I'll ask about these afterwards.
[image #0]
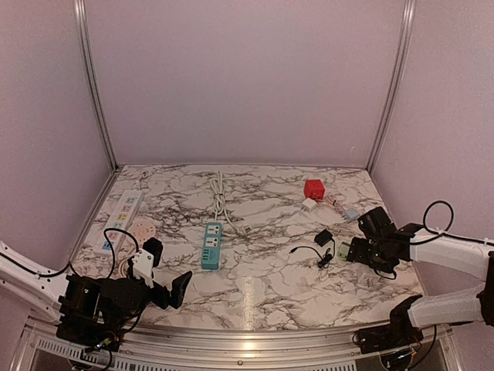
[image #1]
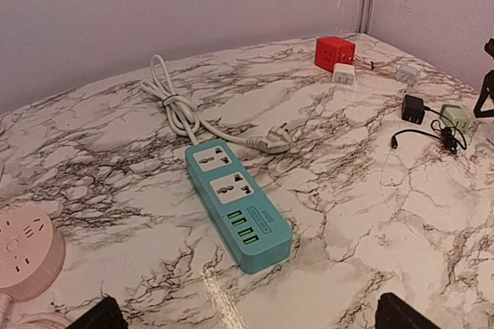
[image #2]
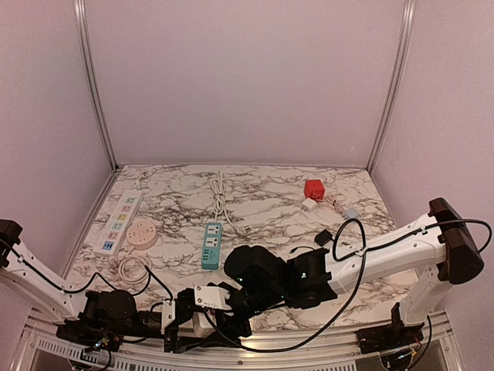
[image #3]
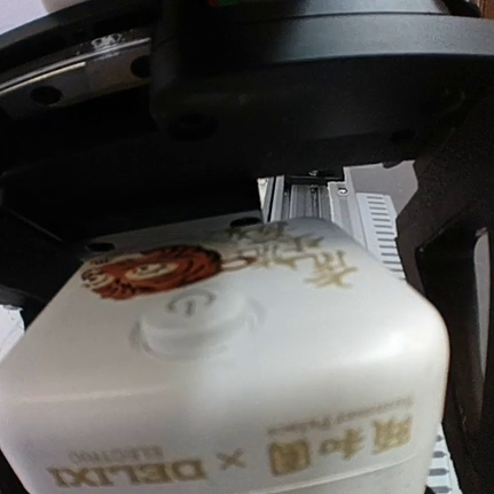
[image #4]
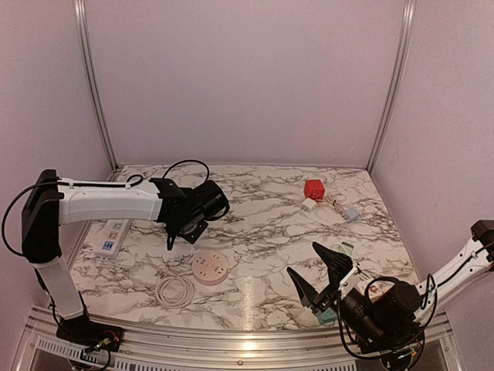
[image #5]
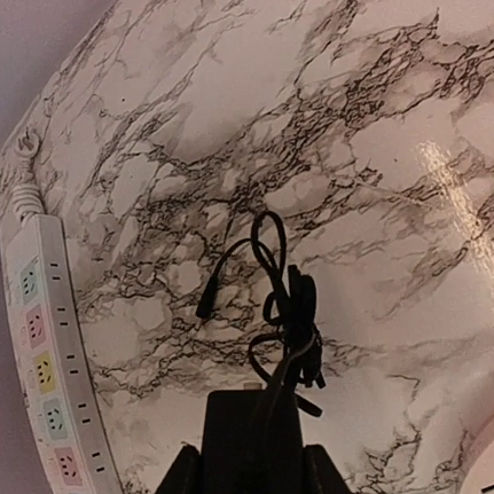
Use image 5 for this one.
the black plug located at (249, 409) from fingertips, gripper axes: Left: 1 mm; up: 12 mm; forward: 9 mm
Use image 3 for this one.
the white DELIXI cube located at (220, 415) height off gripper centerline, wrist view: Up: 58 mm
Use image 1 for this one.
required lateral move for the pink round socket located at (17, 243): Left
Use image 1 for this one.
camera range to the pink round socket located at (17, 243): 231 mm
